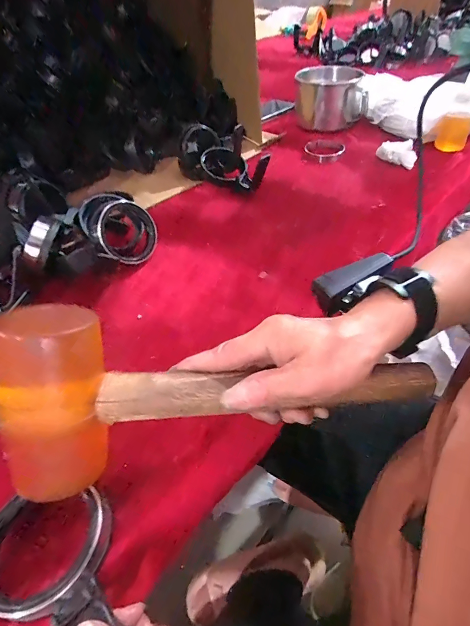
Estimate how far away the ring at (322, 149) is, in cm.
59.9
